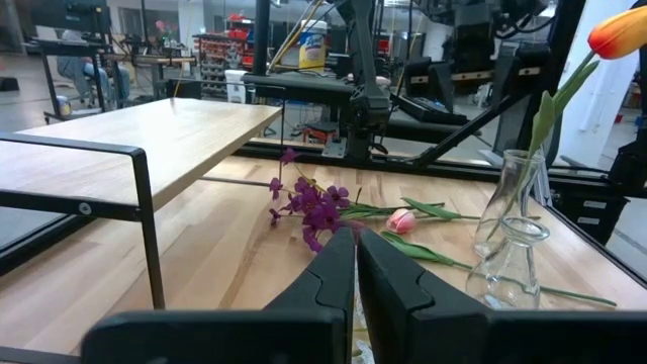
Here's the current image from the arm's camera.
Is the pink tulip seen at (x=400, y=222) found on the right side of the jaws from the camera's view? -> Yes.
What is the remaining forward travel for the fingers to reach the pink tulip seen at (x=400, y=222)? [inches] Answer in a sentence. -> Along the gripper's pointing direction, the pink tulip seen at (x=400, y=222) lies ahead of the fingertips by 13.1 inches.
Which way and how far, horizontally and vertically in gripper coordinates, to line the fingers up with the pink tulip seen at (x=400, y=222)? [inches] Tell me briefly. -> Shift 3.8 inches right and 6.3 inches down.
